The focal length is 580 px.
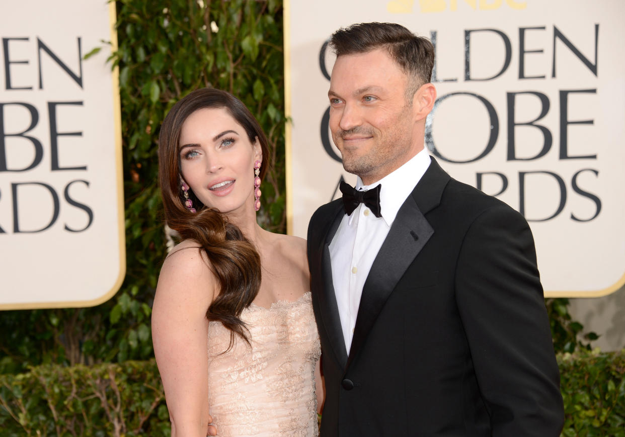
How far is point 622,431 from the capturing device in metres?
3.43

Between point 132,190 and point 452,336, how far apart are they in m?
2.89

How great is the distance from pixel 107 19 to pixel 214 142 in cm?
174

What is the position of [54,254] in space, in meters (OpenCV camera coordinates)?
(-1.59, 0.22, 3.57)

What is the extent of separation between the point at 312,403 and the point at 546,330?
44.9 inches

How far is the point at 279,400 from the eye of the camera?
2262 mm

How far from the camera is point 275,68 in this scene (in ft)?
12.4

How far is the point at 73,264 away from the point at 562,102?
3.12 meters

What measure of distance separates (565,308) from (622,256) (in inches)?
26.9

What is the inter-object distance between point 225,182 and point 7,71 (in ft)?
6.62

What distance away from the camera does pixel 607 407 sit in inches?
137

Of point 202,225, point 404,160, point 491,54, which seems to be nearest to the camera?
point 404,160

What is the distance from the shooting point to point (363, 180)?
1958 mm

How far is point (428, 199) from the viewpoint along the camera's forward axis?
177 centimetres

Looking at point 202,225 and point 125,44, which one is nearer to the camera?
point 202,225

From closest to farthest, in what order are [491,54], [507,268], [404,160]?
[507,268] < [404,160] < [491,54]

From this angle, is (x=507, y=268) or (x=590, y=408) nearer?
(x=507, y=268)

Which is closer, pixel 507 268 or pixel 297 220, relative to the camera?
pixel 507 268

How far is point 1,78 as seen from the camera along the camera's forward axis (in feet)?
11.5

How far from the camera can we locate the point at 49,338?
14.5 ft

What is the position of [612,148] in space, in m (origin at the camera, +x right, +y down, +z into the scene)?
(1.78, -0.42, 3.44)

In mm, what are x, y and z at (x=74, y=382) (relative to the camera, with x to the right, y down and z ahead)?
(-1459, 1008, 3543)

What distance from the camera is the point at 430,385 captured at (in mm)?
1651
